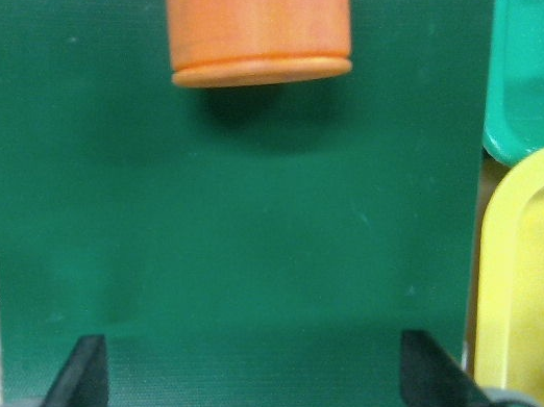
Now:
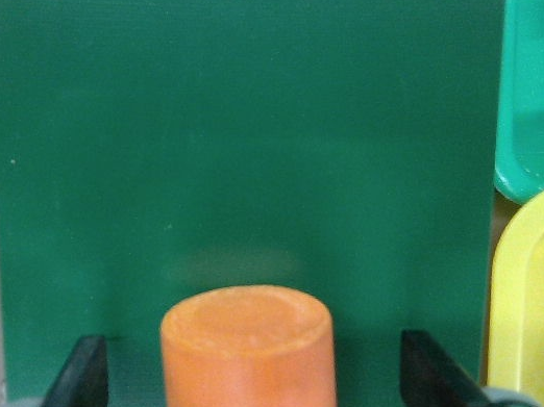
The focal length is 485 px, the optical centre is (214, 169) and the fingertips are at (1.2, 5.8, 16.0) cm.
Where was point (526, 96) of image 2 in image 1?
[519, 61]
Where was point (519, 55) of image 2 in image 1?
[511, 21]
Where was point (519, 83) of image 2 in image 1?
[511, 49]
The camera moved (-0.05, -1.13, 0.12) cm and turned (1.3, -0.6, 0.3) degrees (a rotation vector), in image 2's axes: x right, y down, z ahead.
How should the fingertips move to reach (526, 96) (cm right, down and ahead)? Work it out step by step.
In image 1: (519, 61)
Lens distortion: small
Corrected for the turn = (519, 61) rotated by (-1.3, 0.6, -0.3) degrees = (524, 70)
Parallax in y = 70 - 96 = -26 px
Pixels from centre = 70 - 169 = -99 px
Depth = (focal length * move down - pixels from centre * move ahead) / parallax = (485 * (-1.13) - (-99) * 0.12) / (-26) = (-548.05 - (-11.88)) / (-26) = -536.17 / (-26) = 20.6 cm
Right of the camera = (x - centre x) * depth / focal length = (526 - 214) * 20.6 / 485 = 13.3 cm
Down from the camera = (y - centre y) * depth / focal length = (96 - 169) * 20.6 / 485 = -3.1 cm
Offset = (right, down, depth) - fingertips = (13.3, -3.1, 20.6) - (1.2, 5.8, 16.0) = (12.1, -8.9, 4.6) cm
Between the fingers? no
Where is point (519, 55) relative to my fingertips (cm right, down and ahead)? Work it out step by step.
In image 1: (511, 21)
Lens distortion: small
Corrected for the turn = (511, 21) rotated by (-1.3, 0.6, -0.3) degrees = (515, 30)
Parallax in y = 30 - 55 = -25 px
Pixels from centre = 30 - 169 = -139 px
Depth = (focal length * move down - pixels from centre * move ahead) / parallax = (485 * (-1.13) - (-139) * 0.12) / (-25) = (-548.05 - (-16.68)) / (-25) = -531.37 / (-25) = 21.3 cm
Right of the camera = (x - centre x) * depth / focal length = (519 - 214) * 21.3 / 485 = 13.4 cm
Down from the camera = (y - centre y) * depth / focal length = (55 - 169) * 21.3 / 485 = -5.0 cm
Offset = (right, down, depth) - fingertips = (13.4, -5.0, 21.3) - (1.2, 5.8, 16.0) = (12.2, -10.8, 5.3) cm
Between the fingers? no
